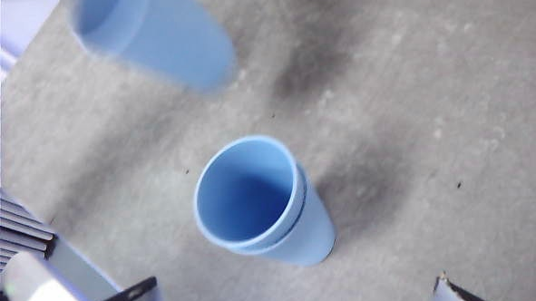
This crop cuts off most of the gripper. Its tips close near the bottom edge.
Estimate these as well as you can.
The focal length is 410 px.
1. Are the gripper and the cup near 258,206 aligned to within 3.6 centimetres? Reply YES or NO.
NO
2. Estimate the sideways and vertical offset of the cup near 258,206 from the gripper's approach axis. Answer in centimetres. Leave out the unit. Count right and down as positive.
[-3.4, 5.9]
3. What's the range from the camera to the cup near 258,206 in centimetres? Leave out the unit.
36.9
